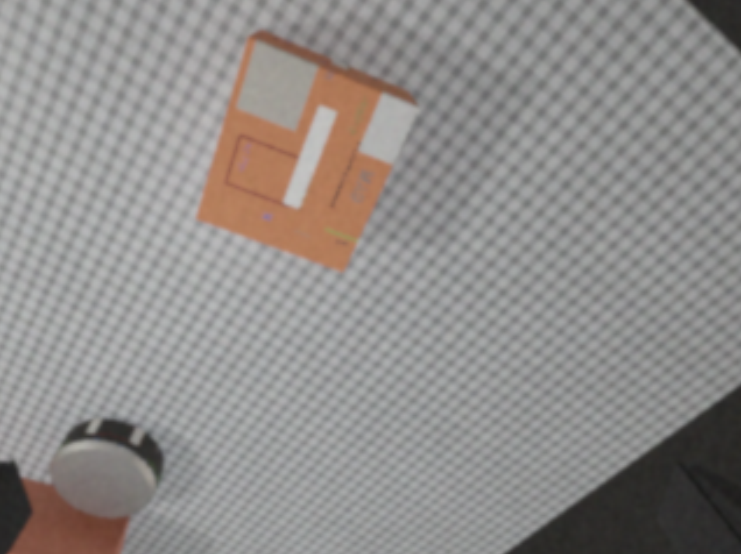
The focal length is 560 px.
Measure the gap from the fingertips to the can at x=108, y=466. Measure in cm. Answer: The Euclidean distance from the gripper fingertips to the can at x=108, y=466 is 38.5 centimeters.
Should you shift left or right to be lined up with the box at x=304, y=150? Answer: To reach the box at x=304, y=150, the hand has to go left.
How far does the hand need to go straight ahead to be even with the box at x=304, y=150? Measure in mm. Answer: Looking down the gripper's axis, the fingertips are behind the box at x=304, y=150 by 222 millimeters.
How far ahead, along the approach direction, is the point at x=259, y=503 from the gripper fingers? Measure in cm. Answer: For the fingertips to be even with the point at x=259, y=503, the arm must advance 29.3 centimeters.
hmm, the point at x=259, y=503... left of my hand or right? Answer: With the gripper as reference, the point at x=259, y=503 sits to the left.
